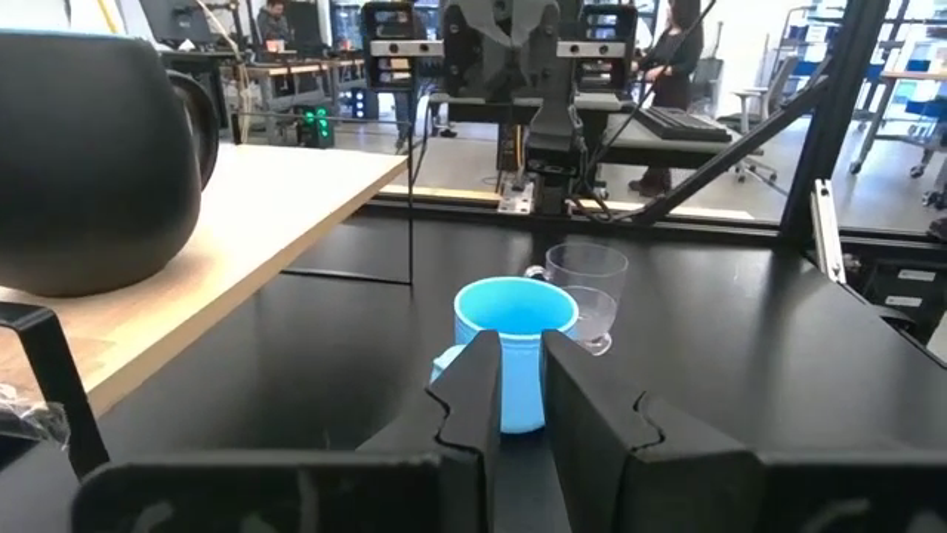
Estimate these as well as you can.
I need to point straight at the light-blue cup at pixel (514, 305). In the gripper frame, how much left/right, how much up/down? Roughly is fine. 2 centimeters to the right and 10 centimeters down.
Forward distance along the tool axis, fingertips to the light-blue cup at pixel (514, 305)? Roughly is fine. 24 centimeters.
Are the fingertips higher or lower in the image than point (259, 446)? Higher.
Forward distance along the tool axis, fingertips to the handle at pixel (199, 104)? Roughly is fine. 20 centimeters.
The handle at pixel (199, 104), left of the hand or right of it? Left.
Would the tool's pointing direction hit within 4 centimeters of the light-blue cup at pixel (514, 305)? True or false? False.
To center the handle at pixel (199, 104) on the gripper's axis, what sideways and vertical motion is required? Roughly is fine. 17 centimeters to the left and 5 centimeters up.
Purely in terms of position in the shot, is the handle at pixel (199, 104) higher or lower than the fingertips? Higher.
